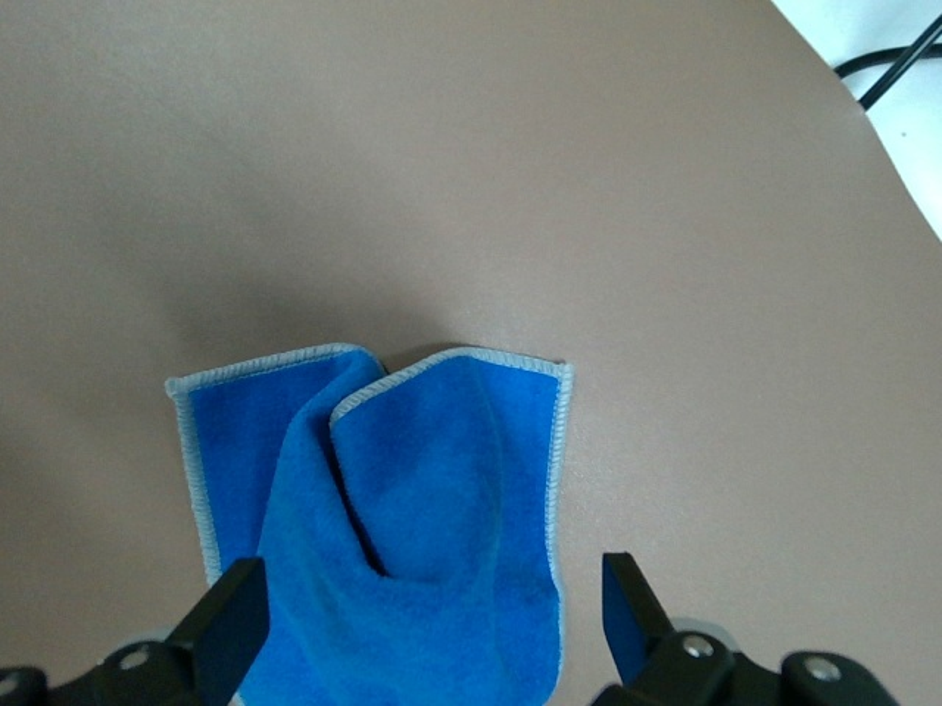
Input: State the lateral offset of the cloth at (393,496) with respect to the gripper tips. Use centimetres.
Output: 1.8 centimetres to the left
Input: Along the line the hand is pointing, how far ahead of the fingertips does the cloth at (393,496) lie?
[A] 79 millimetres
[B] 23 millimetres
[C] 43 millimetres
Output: C
